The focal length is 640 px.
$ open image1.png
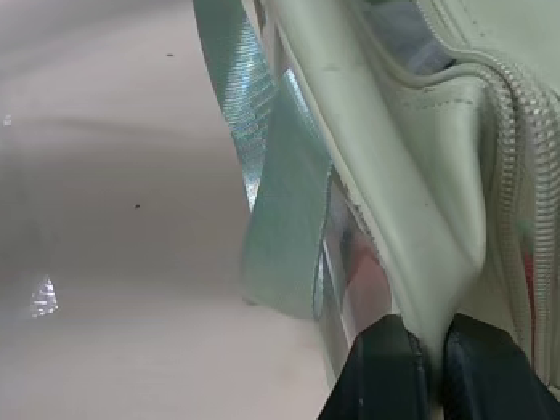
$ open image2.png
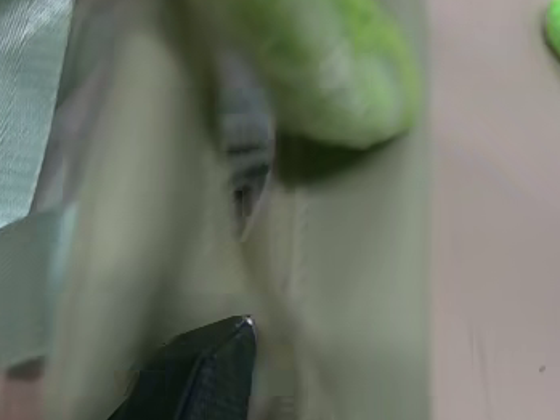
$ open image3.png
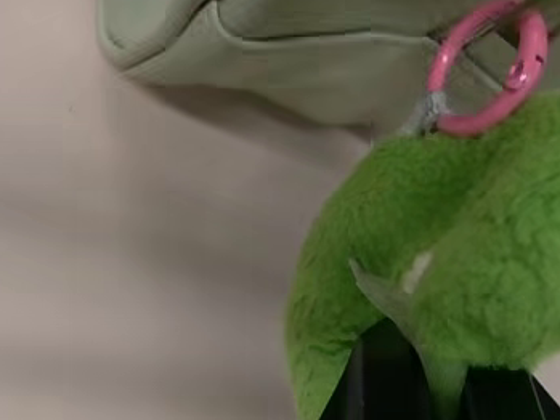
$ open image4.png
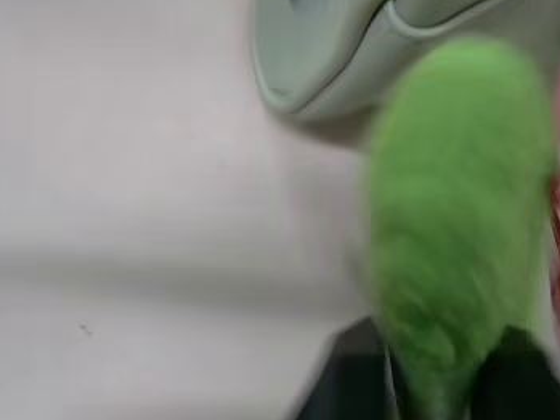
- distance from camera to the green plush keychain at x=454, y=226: 7.6 cm
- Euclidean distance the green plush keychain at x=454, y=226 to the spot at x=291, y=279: 9.4 cm
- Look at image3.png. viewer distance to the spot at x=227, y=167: 18.4 cm
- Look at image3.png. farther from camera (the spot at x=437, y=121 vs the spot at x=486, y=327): the spot at x=437, y=121
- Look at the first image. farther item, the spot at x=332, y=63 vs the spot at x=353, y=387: the spot at x=332, y=63
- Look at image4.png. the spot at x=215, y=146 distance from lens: 17.2 cm
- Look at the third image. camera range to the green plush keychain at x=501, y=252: 6.5 cm
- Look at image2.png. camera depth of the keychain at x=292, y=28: 11.1 cm
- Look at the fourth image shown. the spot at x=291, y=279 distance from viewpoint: 16.6 cm
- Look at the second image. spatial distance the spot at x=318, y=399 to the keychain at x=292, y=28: 6.5 cm
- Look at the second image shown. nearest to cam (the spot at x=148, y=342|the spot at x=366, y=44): the spot at x=148, y=342
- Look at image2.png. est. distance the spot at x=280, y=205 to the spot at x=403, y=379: 4.3 cm
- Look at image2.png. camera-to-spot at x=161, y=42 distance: 11.4 cm
